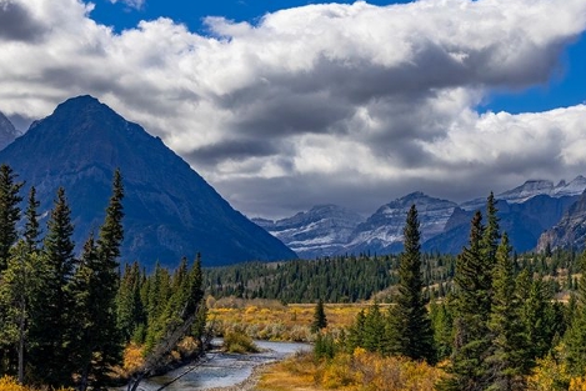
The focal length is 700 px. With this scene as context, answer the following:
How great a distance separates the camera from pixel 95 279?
5869 centimetres

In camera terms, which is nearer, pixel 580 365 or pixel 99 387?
pixel 99 387

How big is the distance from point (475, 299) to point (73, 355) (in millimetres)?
35768

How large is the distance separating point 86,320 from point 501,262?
118 feet

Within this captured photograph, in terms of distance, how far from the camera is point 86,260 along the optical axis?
193 ft

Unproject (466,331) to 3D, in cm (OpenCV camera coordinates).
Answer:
(1607, 1267, 6643)

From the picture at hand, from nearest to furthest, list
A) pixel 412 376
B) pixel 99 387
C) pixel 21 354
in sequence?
pixel 21 354
pixel 99 387
pixel 412 376

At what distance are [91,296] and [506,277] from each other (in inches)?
1381

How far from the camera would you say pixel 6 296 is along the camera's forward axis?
50631mm

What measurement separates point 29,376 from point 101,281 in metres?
9.60

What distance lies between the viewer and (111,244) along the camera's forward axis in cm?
6016

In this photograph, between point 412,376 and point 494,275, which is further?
point 412,376

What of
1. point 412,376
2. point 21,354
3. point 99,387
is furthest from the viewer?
point 412,376

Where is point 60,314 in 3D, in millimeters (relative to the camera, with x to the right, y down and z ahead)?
(-19249, 9849, 56715)

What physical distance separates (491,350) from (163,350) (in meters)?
30.7

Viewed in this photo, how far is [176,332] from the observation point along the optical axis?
49.6m

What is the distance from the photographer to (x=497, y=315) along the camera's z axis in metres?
60.6

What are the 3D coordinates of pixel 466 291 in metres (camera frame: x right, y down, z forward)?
(15.90, 8.86, 65.70)

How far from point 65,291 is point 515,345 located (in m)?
37.7

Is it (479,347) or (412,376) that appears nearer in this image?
(479,347)

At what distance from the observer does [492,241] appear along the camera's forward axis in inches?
2633

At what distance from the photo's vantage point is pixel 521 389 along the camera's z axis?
6086 centimetres

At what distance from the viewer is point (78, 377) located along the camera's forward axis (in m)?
70.5
